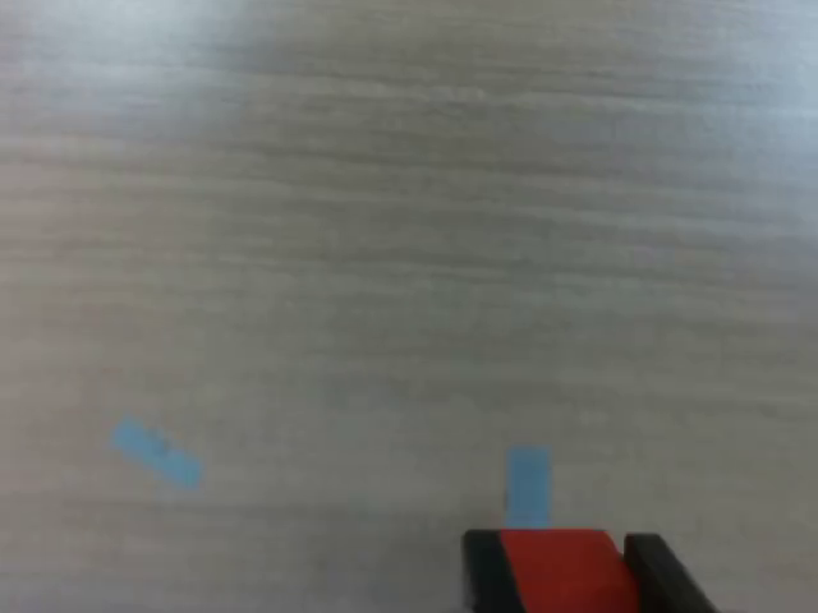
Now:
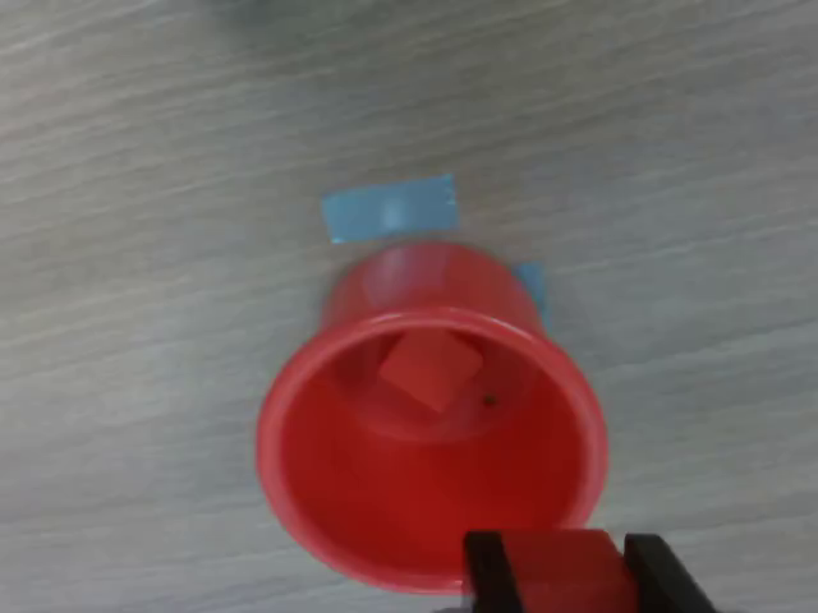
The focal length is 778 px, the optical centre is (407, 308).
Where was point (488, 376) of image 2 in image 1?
out of view
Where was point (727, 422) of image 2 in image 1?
out of view
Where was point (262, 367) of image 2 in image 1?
out of view
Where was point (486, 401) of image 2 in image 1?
out of view
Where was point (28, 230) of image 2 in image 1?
out of view
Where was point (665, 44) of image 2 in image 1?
out of view
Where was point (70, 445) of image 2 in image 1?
out of view
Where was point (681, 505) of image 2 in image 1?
out of view
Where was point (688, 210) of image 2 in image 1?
out of view
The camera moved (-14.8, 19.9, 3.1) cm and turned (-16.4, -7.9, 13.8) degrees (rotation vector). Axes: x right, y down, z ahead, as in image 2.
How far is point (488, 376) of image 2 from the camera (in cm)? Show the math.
In image 1: out of view, so can't triangulate
Estimated depth ≈ 27.4 cm
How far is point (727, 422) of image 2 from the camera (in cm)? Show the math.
In image 1: out of view, so can't triangulate
Estimated depth ≈ 29.0 cm
